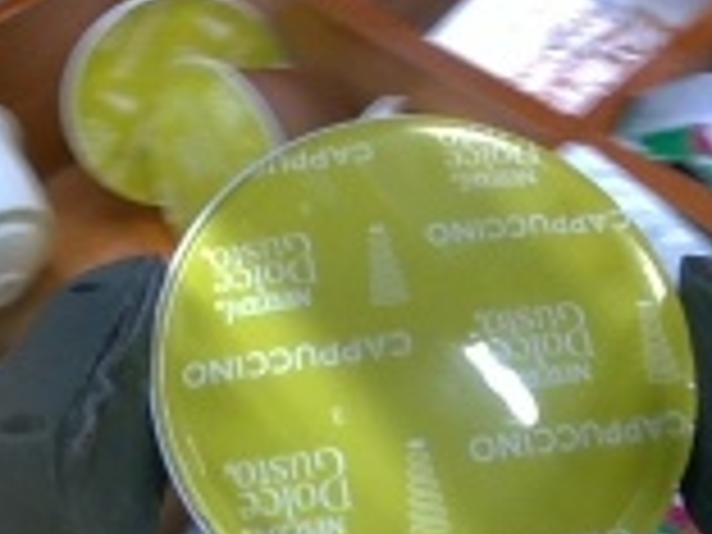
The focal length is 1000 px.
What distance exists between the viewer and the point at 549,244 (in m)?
0.087

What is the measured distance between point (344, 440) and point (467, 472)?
0.010 m

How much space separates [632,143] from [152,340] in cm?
12.7

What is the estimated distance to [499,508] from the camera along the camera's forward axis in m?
0.081

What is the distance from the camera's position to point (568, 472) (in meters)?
0.082

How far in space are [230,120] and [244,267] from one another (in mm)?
119

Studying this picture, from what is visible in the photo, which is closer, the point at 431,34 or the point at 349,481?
the point at 349,481

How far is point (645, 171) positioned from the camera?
0.173 metres

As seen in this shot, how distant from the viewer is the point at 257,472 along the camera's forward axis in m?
0.082

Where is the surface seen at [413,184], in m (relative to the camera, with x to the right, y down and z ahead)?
(0.005, -0.007, 0.088)

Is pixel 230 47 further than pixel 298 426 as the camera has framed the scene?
Yes

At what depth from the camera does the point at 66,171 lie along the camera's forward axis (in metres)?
0.254

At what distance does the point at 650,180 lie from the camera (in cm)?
17.2

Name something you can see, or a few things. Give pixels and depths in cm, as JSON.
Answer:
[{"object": "capsule", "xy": [422, 376], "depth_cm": 8.4}]

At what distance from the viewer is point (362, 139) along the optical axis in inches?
3.53

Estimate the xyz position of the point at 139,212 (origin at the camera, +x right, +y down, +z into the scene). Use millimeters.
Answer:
(-54, -14, 245)
